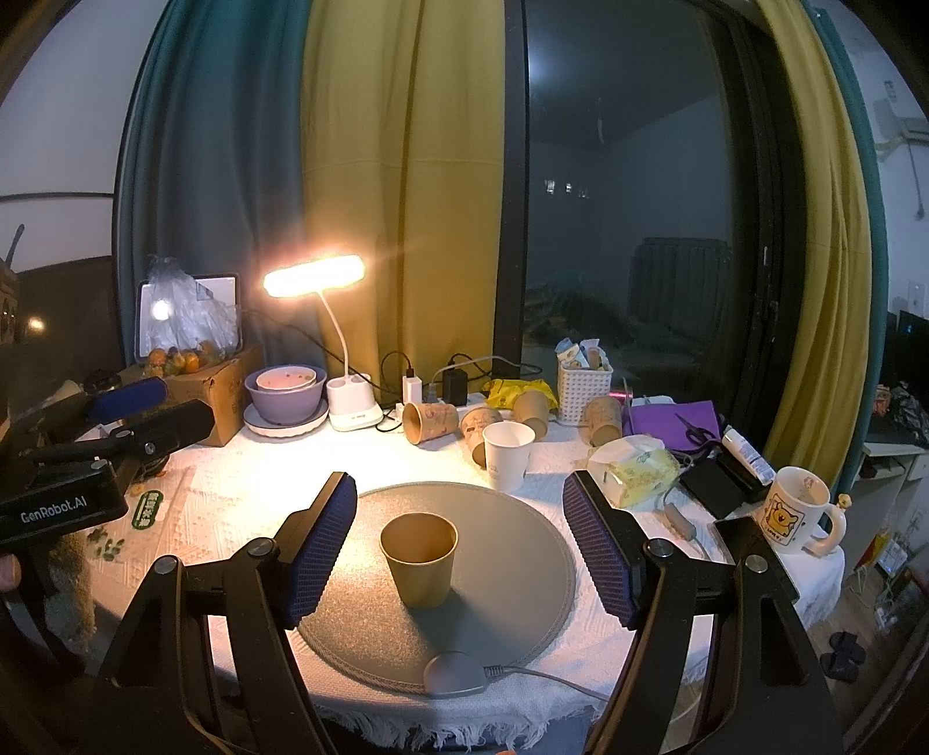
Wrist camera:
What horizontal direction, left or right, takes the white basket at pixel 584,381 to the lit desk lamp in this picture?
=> left
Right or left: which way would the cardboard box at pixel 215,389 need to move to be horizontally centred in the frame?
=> right
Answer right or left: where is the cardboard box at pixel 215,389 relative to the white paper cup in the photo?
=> left
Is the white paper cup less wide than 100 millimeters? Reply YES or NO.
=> YES
